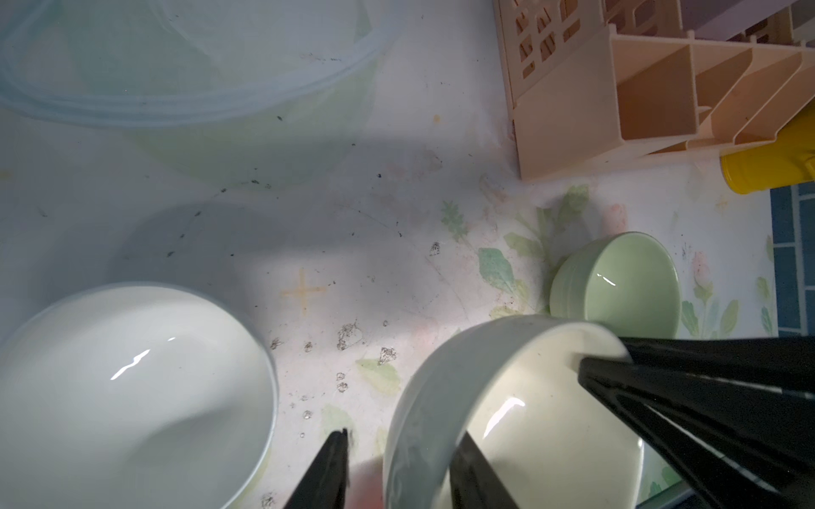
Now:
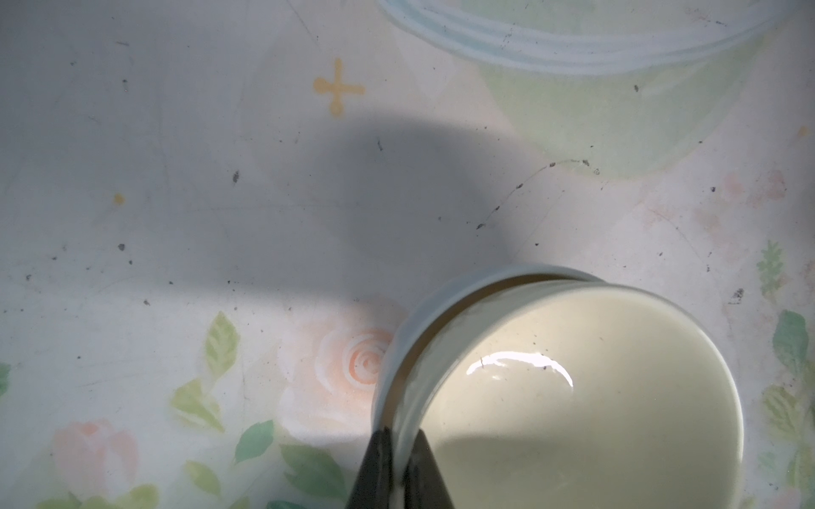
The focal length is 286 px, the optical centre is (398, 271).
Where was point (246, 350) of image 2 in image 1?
out of view
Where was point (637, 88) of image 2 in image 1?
[280, 118]
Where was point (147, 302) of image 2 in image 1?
out of view
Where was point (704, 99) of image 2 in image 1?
[344, 114]
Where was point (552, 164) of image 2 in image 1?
[223, 190]
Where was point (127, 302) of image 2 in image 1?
out of view
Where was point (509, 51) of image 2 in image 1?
[150, 114]
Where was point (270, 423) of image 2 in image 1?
out of view
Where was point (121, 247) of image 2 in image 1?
out of view
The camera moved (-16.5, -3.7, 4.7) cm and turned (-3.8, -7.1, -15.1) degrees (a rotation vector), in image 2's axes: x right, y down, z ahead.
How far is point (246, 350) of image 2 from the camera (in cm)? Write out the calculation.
Same point in image 1: out of view, so can't triangulate
Depth by eye ≈ 15.0 cm
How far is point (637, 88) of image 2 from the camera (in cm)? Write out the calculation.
Same point in image 1: (280, 118)
Lens distortion: small, but non-square pixels can throw off triangulation
Depth by eye ≈ 16.3 cm
